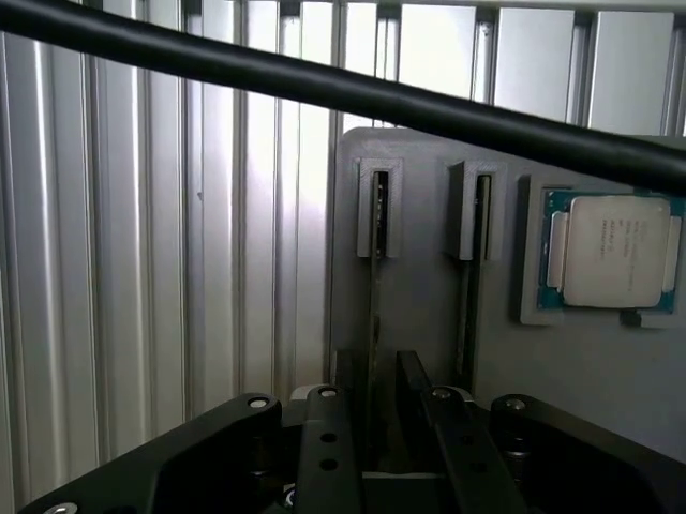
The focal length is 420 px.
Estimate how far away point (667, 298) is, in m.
0.161
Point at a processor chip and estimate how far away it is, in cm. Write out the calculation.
Location: (611, 245)
Edge pixels: (542, 248), (677, 255)
Size in pixels = sqrt((677 - 542)**2 + (255 - 248)**2) = 135 px
Physical size ~ 5.1 cm
Depth = focal length * physical size / size in pixels = 420 * 5.1 / 135 = 15.9 cm
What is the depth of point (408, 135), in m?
0.165
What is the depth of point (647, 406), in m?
0.177
